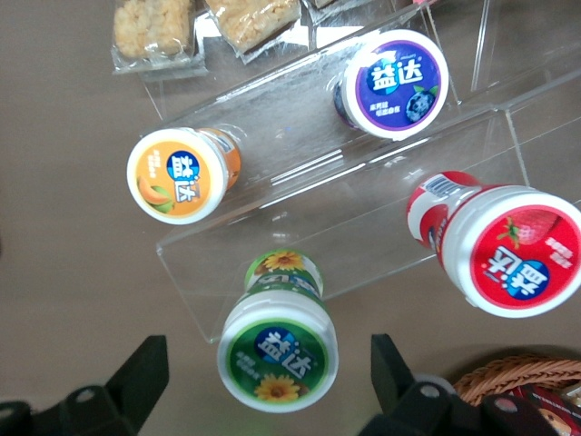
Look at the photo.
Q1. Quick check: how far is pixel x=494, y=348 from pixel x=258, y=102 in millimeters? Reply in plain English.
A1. Close to 390 mm.

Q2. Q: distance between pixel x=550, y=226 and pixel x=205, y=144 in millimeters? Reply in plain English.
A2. Around 167 mm, point to point.

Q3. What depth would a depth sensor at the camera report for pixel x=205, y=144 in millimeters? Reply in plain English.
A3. Estimated at 194 mm.

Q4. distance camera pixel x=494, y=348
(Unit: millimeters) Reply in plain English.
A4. Pixel x=494, y=348 sits about 412 mm away.

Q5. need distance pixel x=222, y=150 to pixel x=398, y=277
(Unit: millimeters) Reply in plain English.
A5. 263 mm or so.

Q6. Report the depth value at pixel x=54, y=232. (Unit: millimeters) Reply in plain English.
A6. Roughly 384 mm.

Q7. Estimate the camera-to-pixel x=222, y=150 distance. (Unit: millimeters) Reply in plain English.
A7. Pixel x=222, y=150 sits about 216 mm away.

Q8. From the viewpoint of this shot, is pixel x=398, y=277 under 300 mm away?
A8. No

